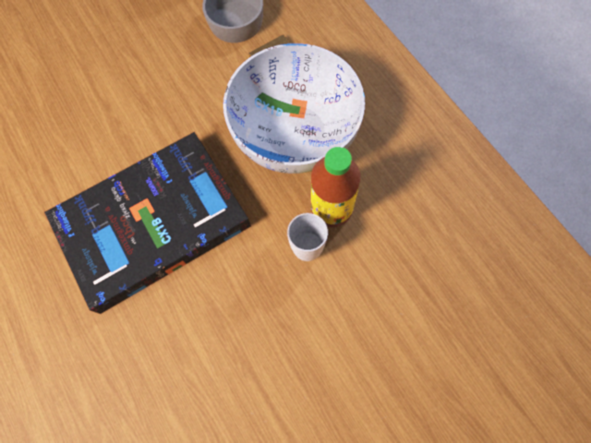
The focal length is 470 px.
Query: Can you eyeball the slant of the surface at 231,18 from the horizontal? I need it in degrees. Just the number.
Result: 0
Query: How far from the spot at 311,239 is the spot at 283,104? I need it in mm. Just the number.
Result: 221
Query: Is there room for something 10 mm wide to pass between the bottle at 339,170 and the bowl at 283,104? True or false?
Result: False
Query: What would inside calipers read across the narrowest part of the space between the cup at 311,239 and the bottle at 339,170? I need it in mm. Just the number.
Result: 13
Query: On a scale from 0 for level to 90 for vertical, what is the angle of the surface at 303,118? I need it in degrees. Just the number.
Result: 0
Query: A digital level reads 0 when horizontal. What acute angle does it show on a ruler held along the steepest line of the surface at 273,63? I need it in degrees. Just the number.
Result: 77
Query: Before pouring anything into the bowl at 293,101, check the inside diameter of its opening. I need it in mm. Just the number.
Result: 186
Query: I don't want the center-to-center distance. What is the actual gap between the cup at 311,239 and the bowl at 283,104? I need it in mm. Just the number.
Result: 61
